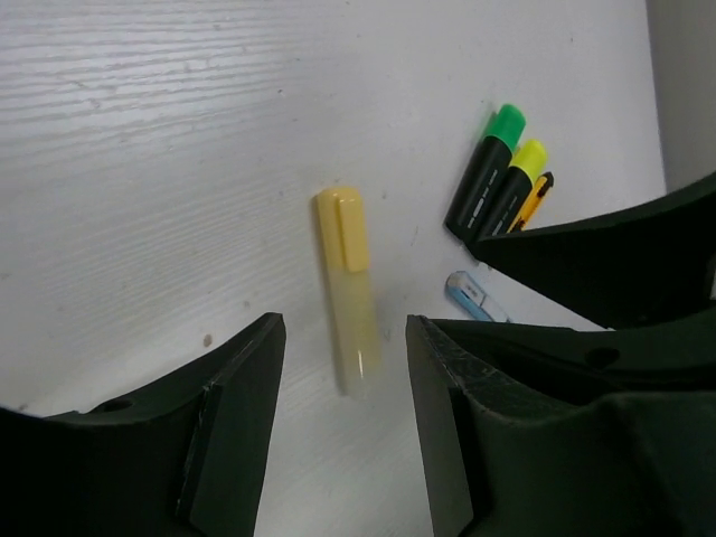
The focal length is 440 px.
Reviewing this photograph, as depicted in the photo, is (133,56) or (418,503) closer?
(133,56)

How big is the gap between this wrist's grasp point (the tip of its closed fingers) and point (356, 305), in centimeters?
9.9

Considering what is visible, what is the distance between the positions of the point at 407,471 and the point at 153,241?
207 mm

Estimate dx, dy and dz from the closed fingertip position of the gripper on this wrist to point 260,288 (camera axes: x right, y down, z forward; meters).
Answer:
(-0.044, -0.010, 0.065)

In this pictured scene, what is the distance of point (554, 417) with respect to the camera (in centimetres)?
4.2

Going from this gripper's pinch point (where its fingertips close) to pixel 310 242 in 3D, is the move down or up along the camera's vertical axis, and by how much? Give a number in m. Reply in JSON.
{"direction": "up", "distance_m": 0.033}

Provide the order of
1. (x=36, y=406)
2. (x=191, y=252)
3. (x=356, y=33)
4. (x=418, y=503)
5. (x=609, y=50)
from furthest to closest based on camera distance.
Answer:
(x=609, y=50)
(x=418, y=503)
(x=356, y=33)
(x=191, y=252)
(x=36, y=406)

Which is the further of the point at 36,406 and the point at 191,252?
the point at 191,252

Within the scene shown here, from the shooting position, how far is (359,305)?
250 mm

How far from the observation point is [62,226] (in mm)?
164

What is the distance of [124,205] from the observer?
0.177 metres

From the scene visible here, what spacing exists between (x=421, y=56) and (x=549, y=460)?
0.914 feet

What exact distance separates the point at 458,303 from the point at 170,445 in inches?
10.24

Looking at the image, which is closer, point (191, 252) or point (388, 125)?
point (191, 252)

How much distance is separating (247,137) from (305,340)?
10.6 centimetres

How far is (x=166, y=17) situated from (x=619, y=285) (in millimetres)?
223

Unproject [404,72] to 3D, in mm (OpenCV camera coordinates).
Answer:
(27, -124, 267)

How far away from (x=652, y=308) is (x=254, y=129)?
0.194m

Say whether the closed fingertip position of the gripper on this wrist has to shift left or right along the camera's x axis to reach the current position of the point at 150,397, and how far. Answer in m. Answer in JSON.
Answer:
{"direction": "left", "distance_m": 0.032}

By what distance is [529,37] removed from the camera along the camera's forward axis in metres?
0.347

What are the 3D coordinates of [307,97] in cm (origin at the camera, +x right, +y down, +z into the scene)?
(-2.8, -9.2, 22.7)

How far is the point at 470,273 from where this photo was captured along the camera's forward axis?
0.311m

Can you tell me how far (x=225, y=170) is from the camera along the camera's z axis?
0.662 feet

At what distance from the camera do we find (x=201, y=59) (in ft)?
0.635

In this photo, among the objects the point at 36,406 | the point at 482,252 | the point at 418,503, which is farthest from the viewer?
the point at 418,503

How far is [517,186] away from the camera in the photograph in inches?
12.48

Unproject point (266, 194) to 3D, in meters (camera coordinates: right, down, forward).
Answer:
(-0.046, -0.040, 0.215)
